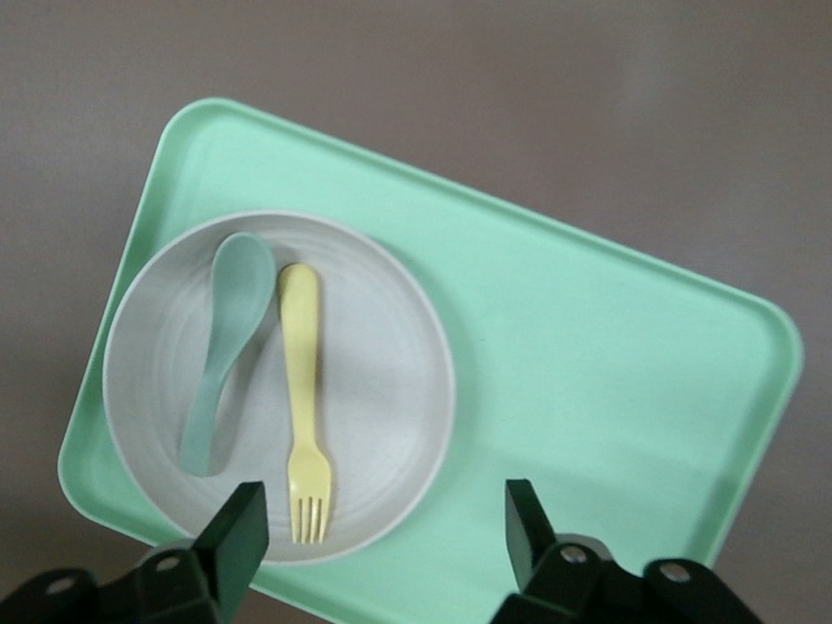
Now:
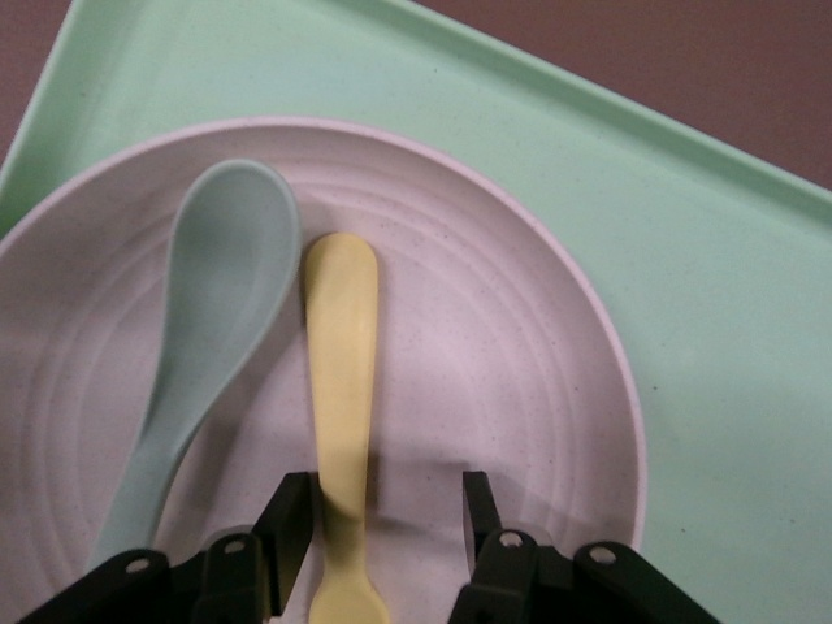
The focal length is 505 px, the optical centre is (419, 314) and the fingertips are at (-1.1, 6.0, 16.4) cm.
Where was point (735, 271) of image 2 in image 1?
[524, 269]
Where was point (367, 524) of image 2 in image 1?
[315, 415]
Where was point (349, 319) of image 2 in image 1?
[303, 309]
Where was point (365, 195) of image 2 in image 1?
[310, 243]
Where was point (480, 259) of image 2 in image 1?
[373, 274]
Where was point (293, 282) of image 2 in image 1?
[272, 296]
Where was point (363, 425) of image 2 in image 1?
[314, 364]
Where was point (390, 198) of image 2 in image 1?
[323, 244]
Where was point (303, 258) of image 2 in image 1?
[277, 278]
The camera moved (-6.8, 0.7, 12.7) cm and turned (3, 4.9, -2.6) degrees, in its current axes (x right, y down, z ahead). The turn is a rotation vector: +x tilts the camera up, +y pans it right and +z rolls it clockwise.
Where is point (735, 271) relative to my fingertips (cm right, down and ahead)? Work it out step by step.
Match in image 1: (524, 269)
Lens distortion: small
Without the rotation = (524, 269) rotated by (-3, -4.9, 2.6) degrees = (481, 300)
Disparity in x = 481 - 735 = -254 px
Pixels from centre = 481 - 419 = 62 px
Depth = (focal length × move right - pixels from centre × move ahead) / disparity = (505 × (-6.8) - 62 × 12.7) / (-254) = (-3434 - 787.4) / (-254) = -4221.4 / (-254) = 16.6 cm
Right of the camera = (x - centre x) × depth / focal length = (735 - 419) × 16.6 / 505 = 10.4 cm
Down from the camera = (y - centre y) × depth / focal length = (271 - 314) × 16.6 / 505 = -1.4 cm
Offset = (right, down, depth) - fingertips = (10.4, -1.4, 16.6) - (-1.1, 6.0, 16.4) = (11.5, -7.4, 0.2) cm
Would the fingertips close on that exact spot? no
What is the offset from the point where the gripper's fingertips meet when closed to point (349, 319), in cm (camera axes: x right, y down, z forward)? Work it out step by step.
Match in image 1: (303, 309)
Lens distortion: small
Without the rotation = (303, 309) rotated by (-3, -4.9, 2.6) degrees = (256, 329)
Disparity in x = 256 - 349 = -93 px
Pixels from centre = 256 - 419 = -163 px
Depth = (focal length × move right - pixels from centre × move ahead) / disparity = (505 × (-6.8) - (-163) × 12.7) / (-93) = (-3434 - (-2070.1)) / (-93) = -1363.9 / (-93) = 14.7 cm
Right of the camera = (x - centre x) × depth / focal length = (349 - 419) × 14.7 / 505 = -2.0 cm
Down from the camera = (y - centre y) × depth / focal length = (319 - 314) × 14.7 / 505 = 0.1 cm
Offset = (right, down, depth) - fingertips = (-2.0, 0.1, 14.7) - (-1.1, 6.0, 16.4) = (-0.9, -5.9, -1.7) cm
Would the fingertips close on that exact spot? no
